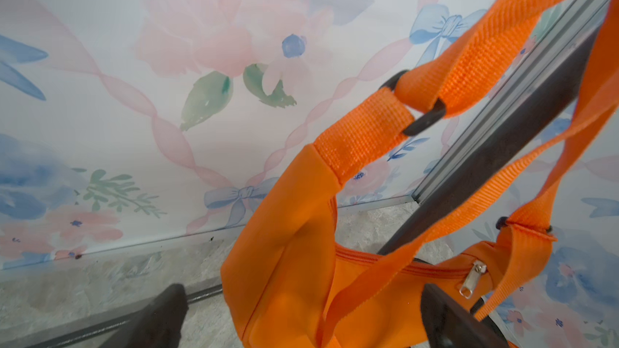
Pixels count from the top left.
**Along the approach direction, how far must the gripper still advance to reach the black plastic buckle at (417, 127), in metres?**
0.027 metres.

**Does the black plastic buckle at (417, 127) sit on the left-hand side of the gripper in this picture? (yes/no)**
No.

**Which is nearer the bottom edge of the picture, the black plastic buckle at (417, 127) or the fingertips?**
The fingertips.

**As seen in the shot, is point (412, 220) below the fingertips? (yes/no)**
No.

